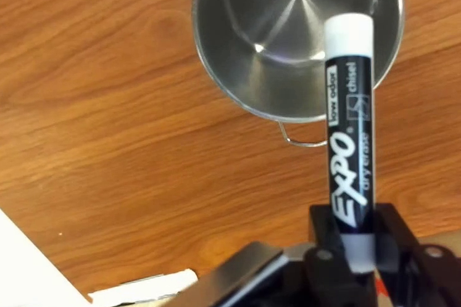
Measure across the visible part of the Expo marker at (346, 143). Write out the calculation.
True size ≈ 1.6 cm
Opposite edges: (327, 144), (373, 143)
Size in pixels = √((373 - 327)² + (144 - 143)²) = 46 px
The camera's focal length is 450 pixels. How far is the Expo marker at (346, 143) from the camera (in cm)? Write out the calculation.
Depth = focal length · true size / size in pixels = 450 · 1.6 / 46 = 15.7 cm
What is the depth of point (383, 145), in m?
0.331
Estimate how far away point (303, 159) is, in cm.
34.5
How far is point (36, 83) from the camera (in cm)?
32.8
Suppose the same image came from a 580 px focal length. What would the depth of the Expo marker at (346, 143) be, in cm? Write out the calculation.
Depth = focal length · true size / size in pixels = 580 · 1.6 / 46 = 20.2 cm
